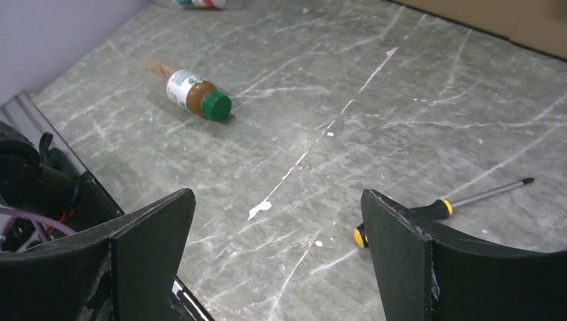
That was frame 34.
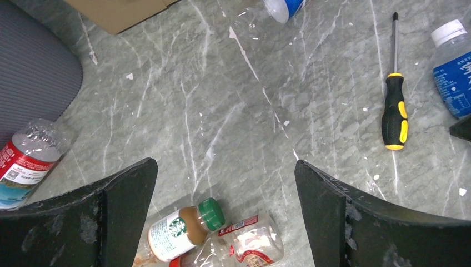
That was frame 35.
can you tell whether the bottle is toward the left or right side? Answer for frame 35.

Right.

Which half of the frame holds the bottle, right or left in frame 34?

Left.

